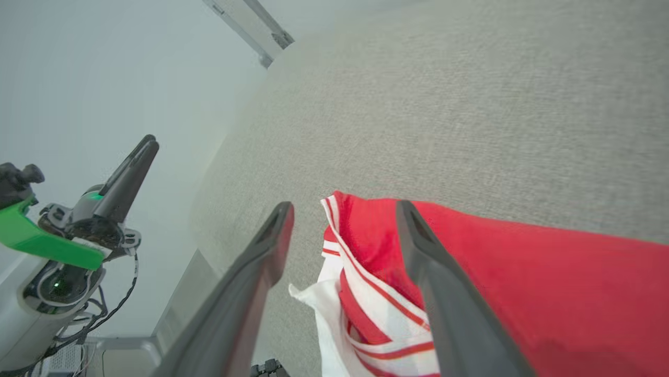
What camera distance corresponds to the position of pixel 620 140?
0.480 ft

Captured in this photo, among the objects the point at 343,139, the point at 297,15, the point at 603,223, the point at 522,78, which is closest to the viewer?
the point at 603,223

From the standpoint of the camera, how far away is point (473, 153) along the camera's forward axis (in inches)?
7.89

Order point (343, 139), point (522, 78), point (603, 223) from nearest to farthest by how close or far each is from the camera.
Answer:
point (603, 223) < point (522, 78) < point (343, 139)

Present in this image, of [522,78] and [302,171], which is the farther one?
[302,171]

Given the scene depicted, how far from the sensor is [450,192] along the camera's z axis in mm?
200

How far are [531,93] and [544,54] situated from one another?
3.9 centimetres

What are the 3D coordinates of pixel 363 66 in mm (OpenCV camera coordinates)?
(39, -159, 344)

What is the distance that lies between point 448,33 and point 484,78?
89mm

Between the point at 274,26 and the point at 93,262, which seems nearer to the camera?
the point at 93,262

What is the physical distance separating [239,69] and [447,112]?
87.5 centimetres

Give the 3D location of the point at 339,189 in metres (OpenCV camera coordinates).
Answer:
(0.007, 0.004, 0.278)

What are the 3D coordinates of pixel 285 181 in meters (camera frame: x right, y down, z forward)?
(-0.066, -0.006, 0.352)

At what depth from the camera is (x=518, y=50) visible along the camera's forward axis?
21.4 centimetres

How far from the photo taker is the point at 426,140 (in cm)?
23.2

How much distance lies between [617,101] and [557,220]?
0.087 meters

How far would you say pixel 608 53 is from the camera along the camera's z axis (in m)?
0.169

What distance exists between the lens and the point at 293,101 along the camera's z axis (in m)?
0.430

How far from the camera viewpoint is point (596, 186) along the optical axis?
0.145m

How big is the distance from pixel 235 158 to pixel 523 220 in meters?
0.459

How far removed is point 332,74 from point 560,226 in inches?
13.11

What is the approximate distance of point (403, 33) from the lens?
32.4 centimetres
